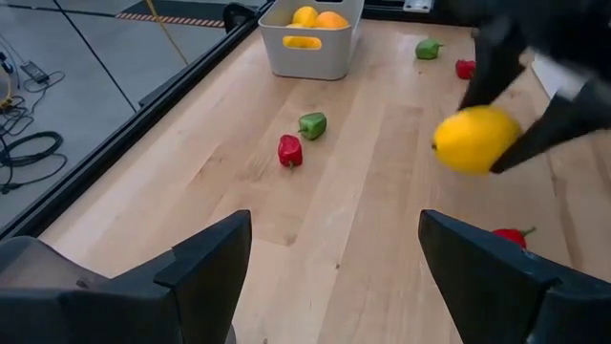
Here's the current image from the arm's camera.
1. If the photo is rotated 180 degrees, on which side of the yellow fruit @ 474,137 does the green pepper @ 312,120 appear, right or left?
Right.
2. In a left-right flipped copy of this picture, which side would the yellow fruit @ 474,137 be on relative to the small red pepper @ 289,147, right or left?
Left.
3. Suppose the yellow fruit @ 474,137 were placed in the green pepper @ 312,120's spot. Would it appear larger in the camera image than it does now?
No.
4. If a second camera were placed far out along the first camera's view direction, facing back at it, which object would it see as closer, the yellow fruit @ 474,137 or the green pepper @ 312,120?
The green pepper.
